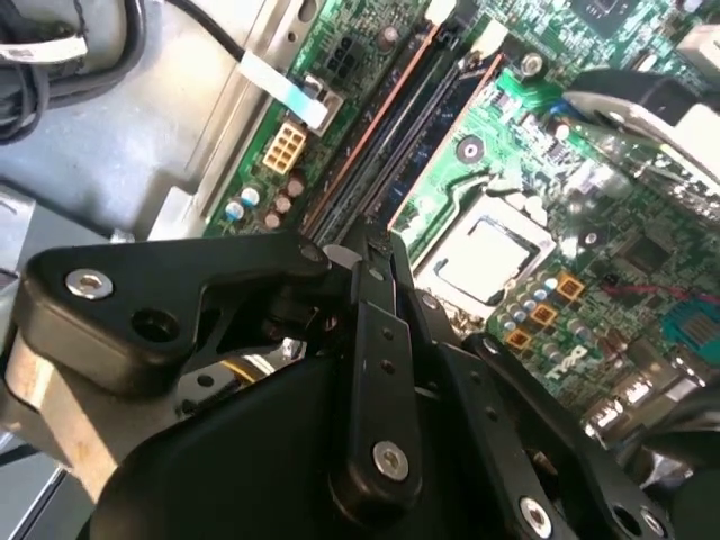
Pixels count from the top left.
Operator: When you look at this picture and think about how far things are from the camera, which would you say is nearer, pixel column 441, row 329 or pixel column 584, row 460?
1: pixel column 584, row 460
2: pixel column 441, row 329
Robot: 1: pixel column 584, row 460
Operator: Please report the distance between the lens and pixel column 173, row 459.
1: 5.6cm
2: 9.1cm
3: 14.7cm
Robot: 1: 5.6cm
Operator: Looking at this photo, what's the depth of pixel column 664, row 284?
1: 45.9cm
2: 22.4cm
Robot: 2: 22.4cm
Operator: Straight-line distance, pixel column 584, row 460 to pixel column 284, row 21?
1: 112.8cm
2: 33.2cm
3: 61.2cm
4: 18.0cm
Robot: 4: 18.0cm
